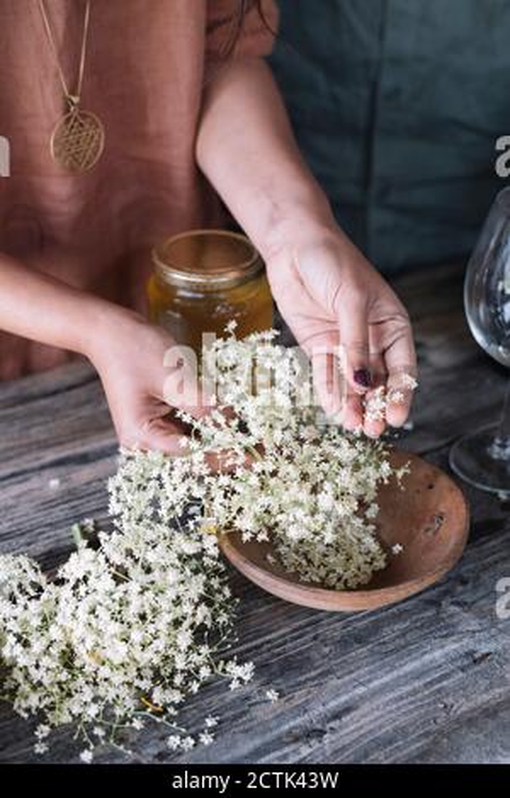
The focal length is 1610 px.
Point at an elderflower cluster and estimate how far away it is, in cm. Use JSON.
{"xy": [272, 469], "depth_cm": 105.5}
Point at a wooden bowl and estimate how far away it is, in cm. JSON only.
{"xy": [396, 523], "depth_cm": 110.4}
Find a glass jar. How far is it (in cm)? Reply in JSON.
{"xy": [208, 286], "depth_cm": 120.3}
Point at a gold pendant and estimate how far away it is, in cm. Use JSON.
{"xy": [77, 140], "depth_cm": 121.5}
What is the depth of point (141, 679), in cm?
99.9
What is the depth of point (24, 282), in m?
1.17
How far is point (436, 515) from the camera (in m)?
1.08
